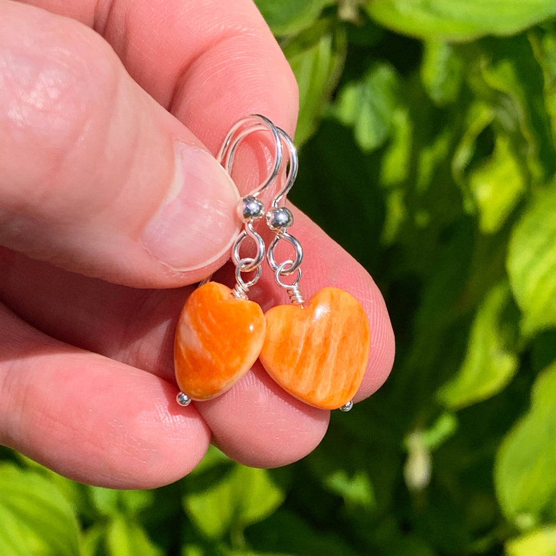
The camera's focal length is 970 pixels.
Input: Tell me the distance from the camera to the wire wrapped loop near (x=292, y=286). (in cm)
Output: roughly 12.9 cm
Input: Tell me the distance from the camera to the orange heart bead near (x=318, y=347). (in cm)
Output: roughly 12.6 cm
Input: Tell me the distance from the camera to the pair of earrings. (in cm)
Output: roughly 12.7 cm
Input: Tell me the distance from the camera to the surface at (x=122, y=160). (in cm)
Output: roughly 11.0 cm
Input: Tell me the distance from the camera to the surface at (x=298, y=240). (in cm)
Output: roughly 13.8 cm
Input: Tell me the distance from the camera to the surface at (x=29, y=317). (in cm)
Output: roughly 14.7 cm
